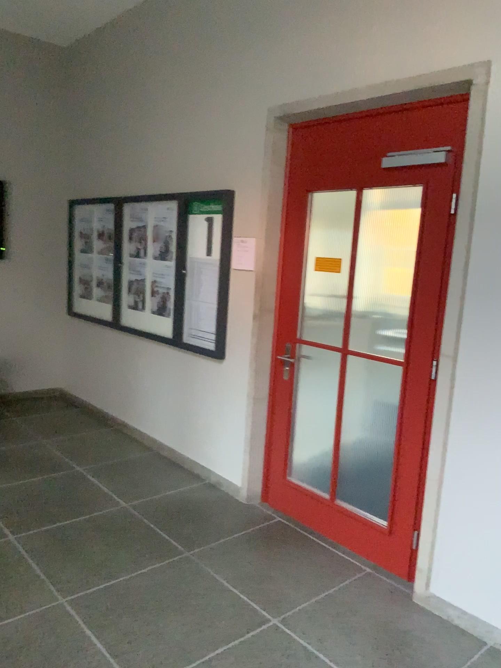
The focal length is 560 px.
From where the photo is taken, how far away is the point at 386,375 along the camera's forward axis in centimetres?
318

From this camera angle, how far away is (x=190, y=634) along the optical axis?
7.65 ft

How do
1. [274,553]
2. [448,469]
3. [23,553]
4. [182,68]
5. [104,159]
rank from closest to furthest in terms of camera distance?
[448,469], [23,553], [274,553], [182,68], [104,159]

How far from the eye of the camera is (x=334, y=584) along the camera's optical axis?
2.73 m

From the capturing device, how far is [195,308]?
3959 millimetres

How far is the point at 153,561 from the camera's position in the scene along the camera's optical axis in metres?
2.85

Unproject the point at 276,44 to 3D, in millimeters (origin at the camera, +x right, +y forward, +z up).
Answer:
(160, 3273, 1663)

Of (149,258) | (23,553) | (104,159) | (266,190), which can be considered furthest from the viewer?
(104,159)

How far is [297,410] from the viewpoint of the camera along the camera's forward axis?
11.7 ft

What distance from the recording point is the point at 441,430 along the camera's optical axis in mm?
2541

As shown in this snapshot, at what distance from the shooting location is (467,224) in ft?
7.86

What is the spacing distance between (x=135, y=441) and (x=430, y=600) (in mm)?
2657

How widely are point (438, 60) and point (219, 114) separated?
161 cm

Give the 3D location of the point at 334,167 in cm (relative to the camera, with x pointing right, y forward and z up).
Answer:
(47, 308, 89)

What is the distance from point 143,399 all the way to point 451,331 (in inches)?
109

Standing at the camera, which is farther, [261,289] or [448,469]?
[261,289]

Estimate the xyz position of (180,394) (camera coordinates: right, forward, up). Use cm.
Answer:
(-52, 417, -51)

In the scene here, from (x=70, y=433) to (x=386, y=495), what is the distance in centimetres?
275

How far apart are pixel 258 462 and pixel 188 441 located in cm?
77

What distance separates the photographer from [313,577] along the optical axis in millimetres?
2793

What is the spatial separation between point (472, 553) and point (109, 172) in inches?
158

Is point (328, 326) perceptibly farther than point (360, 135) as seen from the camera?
Yes

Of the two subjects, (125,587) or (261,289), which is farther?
(261,289)
